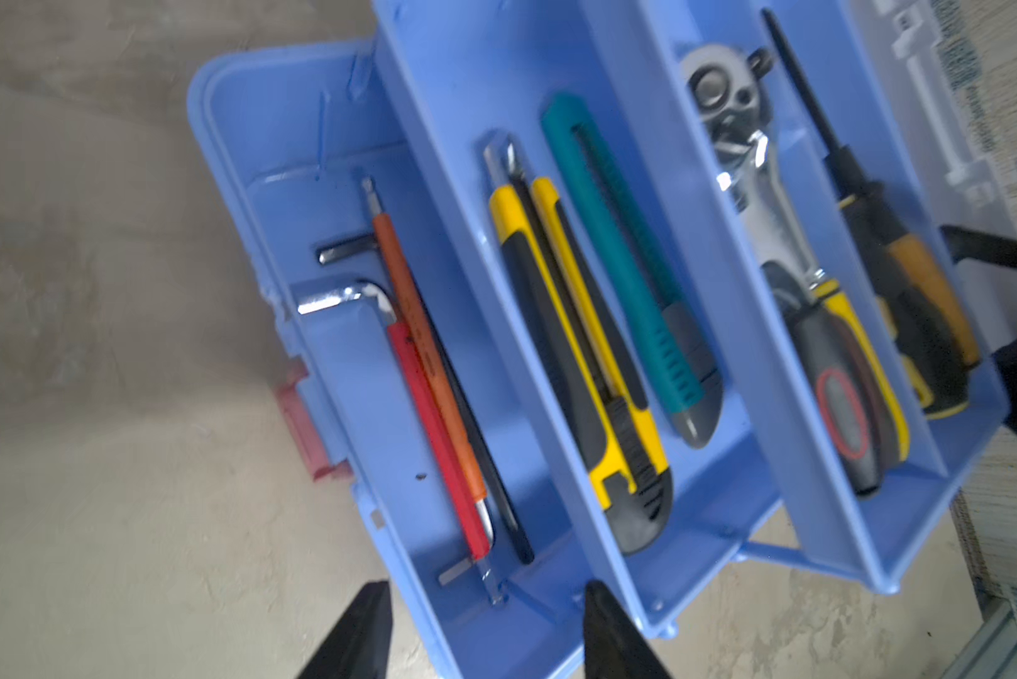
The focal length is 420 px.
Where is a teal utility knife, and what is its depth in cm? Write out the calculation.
Position in the image: (669, 342)
Edge pixels: (553, 100), (712, 432)
Size in the image = sqrt((712 - 553)^2 + (432 - 100)^2) = 368 px
Actual size: about 15.3 cm
Distance from the camera = focal length * actual size / size in the image = 420 * 15.3 / 368 = 17.5 cm
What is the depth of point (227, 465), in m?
0.204
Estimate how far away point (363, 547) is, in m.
0.221
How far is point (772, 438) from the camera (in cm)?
13.4
